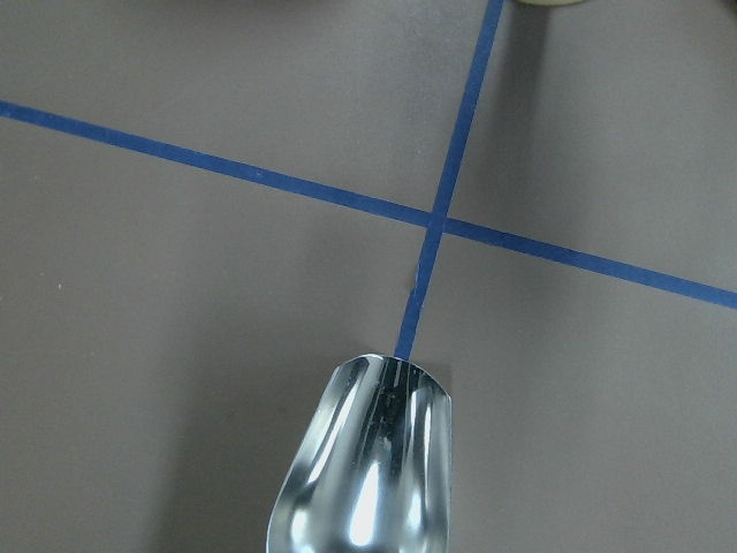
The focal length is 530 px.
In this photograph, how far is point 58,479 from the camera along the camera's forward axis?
32.3 cm

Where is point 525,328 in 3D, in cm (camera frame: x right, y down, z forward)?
(9.7, 3.4, 33.2)

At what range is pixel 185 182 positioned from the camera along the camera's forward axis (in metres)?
0.34

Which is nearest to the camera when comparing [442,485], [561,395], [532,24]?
[442,485]

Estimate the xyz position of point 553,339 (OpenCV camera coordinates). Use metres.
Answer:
(0.114, 0.040, 0.331)

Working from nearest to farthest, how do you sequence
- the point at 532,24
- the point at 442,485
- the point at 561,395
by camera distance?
1. the point at 442,485
2. the point at 561,395
3. the point at 532,24

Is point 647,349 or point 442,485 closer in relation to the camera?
point 442,485

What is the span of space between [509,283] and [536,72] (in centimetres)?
14.0

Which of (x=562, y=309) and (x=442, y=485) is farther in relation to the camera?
(x=562, y=309)

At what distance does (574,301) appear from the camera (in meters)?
0.33

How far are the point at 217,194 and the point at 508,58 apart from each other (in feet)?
0.68

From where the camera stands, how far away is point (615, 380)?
329mm

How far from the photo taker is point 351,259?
1.101ft

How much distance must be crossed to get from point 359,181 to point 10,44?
248mm

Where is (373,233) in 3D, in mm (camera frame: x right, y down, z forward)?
(2, -26, 337)

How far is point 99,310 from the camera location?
1.091 feet

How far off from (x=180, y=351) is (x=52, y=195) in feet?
0.43

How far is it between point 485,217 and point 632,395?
0.14 meters

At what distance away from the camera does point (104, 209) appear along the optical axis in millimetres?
338

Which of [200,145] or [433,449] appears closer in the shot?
[433,449]

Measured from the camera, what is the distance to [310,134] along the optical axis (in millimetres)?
343

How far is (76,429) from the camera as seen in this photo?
0.33m

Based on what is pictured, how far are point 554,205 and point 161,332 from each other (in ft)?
0.85
